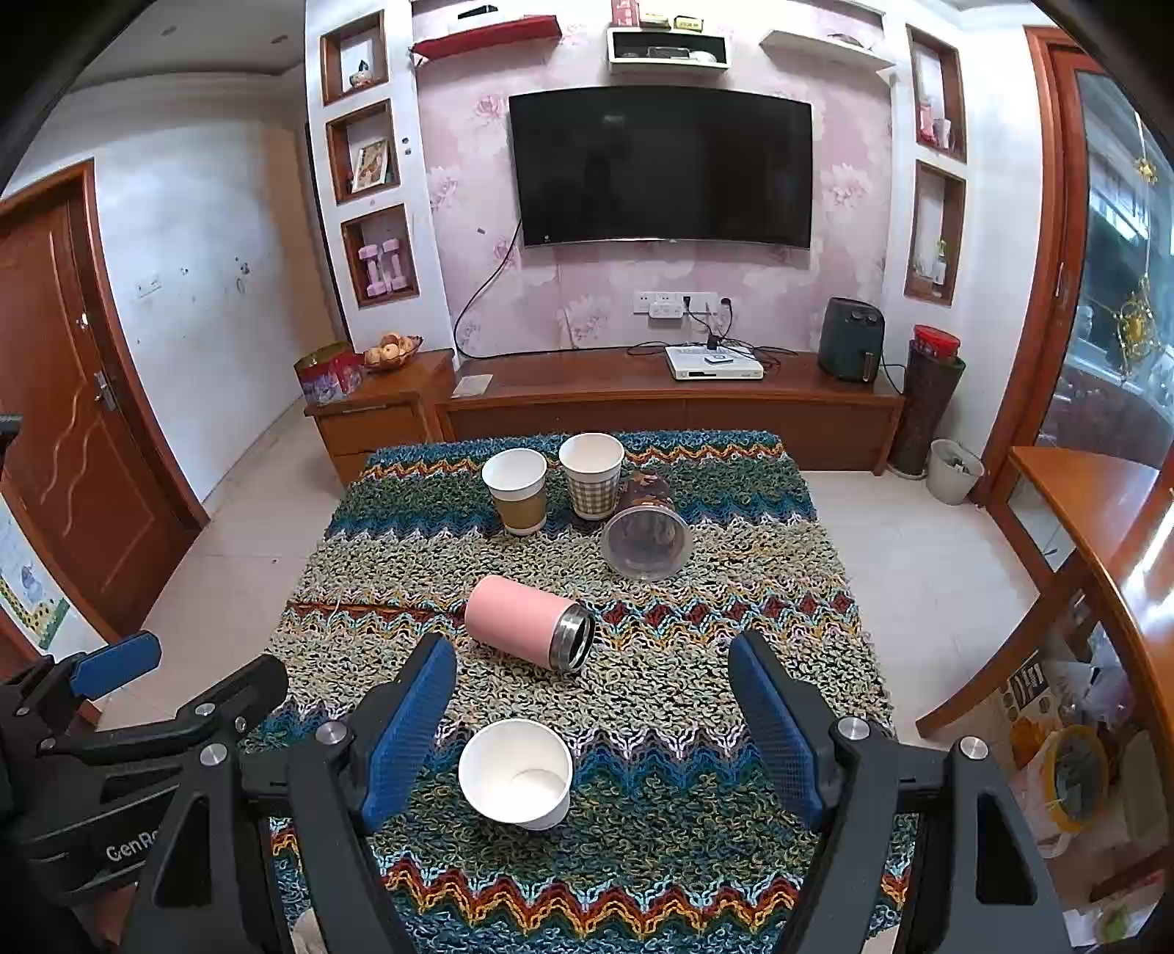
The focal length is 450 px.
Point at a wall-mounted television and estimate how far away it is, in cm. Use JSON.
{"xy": [660, 167], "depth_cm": 122.5}
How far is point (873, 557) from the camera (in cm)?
130.2
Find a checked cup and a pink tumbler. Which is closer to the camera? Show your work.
Checked cup: pixel (594, 475), depth ≈ 48.3 cm
Pink tumbler: pixel (531, 622), depth ≈ 36.6 cm
Compare the depths: 36.6 < 48.3
Closer to the camera: pink tumbler
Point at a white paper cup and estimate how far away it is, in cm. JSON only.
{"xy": [516, 774], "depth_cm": 31.3}
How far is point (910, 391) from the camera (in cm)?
141.2
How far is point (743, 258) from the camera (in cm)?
147.1
